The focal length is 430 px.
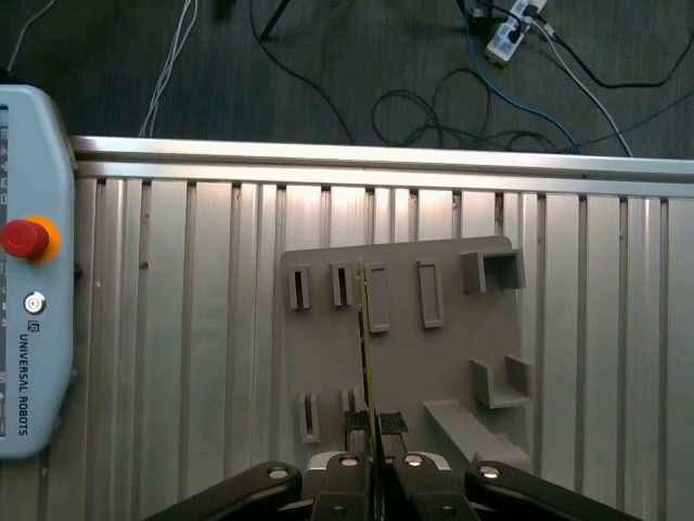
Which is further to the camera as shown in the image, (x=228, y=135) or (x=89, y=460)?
(x=228, y=135)

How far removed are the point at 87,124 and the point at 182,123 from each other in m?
0.270

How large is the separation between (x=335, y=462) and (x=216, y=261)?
29.9 cm

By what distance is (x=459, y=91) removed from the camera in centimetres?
124.6

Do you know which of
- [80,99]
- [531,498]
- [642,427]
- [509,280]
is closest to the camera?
[531,498]

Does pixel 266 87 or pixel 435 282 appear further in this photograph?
pixel 266 87

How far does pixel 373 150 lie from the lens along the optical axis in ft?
1.273

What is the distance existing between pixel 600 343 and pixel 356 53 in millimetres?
1104

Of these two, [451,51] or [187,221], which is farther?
[451,51]

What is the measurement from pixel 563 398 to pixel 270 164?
34.2 centimetres

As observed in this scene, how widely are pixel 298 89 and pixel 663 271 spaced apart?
3.484 feet

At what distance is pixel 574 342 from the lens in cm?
39.2

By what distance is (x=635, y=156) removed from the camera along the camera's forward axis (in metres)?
1.278

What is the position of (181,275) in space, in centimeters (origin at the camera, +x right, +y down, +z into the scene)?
(-14.4, 0.7, 37.9)

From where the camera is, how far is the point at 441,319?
36.9 cm

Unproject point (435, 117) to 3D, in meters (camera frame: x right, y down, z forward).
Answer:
(0.261, -0.431, 1.240)

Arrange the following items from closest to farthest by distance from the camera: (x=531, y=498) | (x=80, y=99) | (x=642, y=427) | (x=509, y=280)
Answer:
(x=531, y=498), (x=509, y=280), (x=642, y=427), (x=80, y=99)

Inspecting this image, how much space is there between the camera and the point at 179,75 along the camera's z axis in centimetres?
121.4

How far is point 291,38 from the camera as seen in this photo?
1228 mm

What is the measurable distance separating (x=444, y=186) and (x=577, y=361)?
7.97 inches

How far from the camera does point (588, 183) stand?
396 mm

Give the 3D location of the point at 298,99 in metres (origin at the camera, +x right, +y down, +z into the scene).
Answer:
(-0.132, -0.477, 1.222)

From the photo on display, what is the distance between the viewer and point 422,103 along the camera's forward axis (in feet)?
4.065
